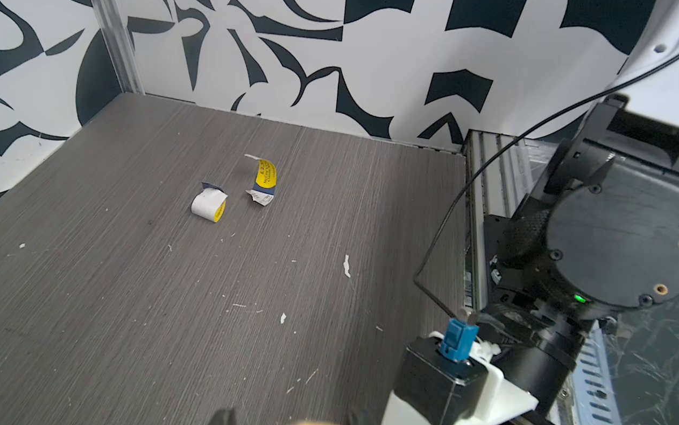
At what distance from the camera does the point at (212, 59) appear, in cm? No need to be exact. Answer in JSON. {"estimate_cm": 72}
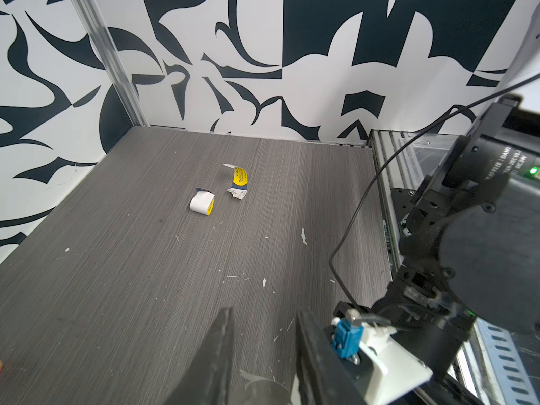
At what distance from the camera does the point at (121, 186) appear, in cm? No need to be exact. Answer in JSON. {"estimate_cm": 53}
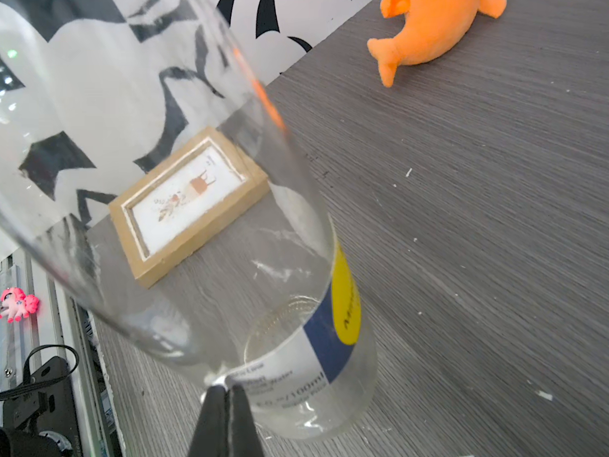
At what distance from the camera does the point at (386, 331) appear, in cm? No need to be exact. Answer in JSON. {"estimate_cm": 27}
